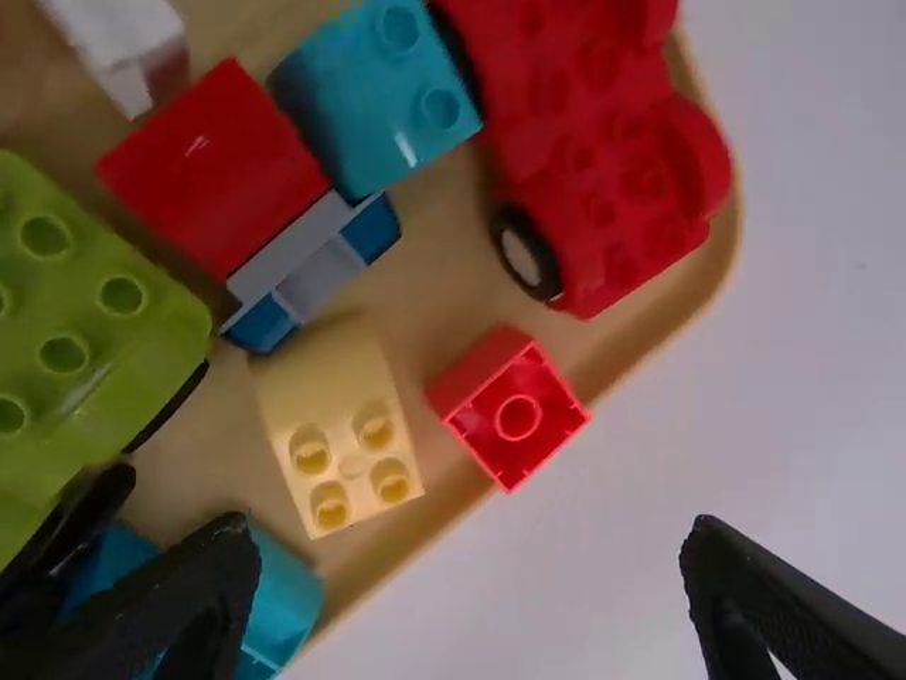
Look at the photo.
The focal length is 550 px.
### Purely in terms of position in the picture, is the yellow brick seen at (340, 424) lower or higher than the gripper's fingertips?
higher

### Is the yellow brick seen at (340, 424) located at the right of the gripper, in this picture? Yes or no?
no

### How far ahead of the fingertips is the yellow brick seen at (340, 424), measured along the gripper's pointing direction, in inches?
1.7

